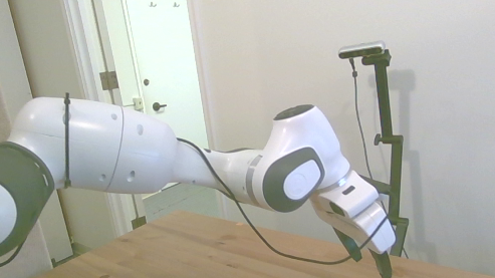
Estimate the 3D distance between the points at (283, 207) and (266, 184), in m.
0.04
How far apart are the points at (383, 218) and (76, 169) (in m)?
0.44
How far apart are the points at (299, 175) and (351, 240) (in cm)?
26.4
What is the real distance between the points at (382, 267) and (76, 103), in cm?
54.7
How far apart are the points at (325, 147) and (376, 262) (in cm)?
23.0
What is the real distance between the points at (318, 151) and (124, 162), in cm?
30.2
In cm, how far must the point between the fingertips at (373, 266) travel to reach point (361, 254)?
4.0
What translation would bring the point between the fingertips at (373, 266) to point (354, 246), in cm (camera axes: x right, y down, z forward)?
-2.5, -3.2, 2.8
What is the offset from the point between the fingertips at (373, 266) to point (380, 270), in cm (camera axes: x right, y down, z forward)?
-0.7, -0.7, -5.6
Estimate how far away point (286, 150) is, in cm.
59.1
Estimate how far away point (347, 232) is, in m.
0.69
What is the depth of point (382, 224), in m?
0.61
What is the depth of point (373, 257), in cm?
68.1
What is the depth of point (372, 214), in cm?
60.9
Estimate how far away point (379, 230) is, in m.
0.61
